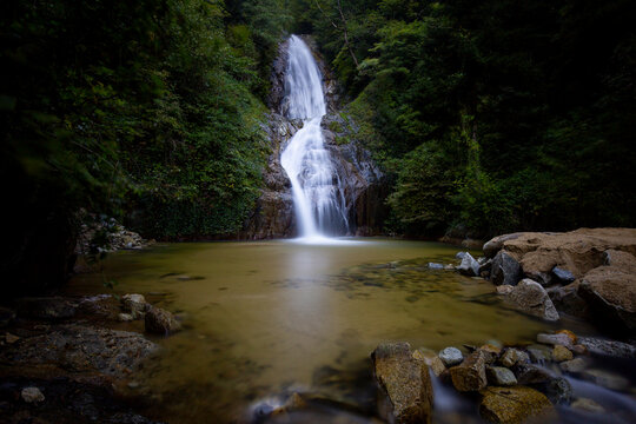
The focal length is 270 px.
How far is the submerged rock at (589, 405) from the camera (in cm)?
147.5
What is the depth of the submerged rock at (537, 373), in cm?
163.6
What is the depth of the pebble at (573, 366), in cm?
182.1
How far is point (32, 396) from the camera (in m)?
1.198
